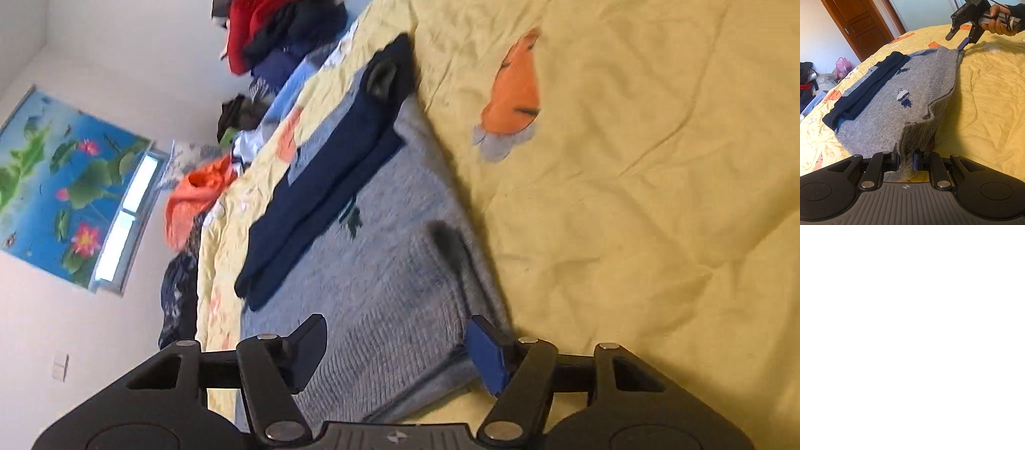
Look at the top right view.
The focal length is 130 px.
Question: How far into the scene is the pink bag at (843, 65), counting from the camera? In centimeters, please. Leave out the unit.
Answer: 173.7

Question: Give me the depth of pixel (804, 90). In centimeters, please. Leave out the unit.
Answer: 130.1

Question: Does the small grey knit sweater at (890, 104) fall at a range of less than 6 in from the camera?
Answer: no

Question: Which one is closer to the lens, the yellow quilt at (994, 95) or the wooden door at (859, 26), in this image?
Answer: yellow quilt

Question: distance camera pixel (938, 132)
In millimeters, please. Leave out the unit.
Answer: 220

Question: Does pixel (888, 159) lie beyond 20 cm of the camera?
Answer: no

